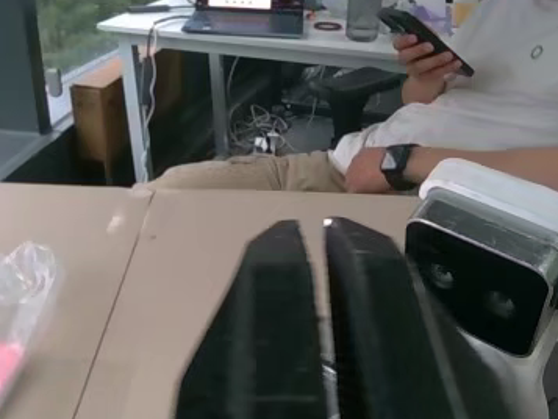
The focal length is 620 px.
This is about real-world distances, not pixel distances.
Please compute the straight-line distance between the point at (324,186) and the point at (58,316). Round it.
60 centimeters

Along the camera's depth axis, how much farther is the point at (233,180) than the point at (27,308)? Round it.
61 centimeters

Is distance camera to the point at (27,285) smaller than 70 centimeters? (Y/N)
Y

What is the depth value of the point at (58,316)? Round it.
49 centimeters

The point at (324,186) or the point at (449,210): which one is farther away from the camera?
the point at (324,186)

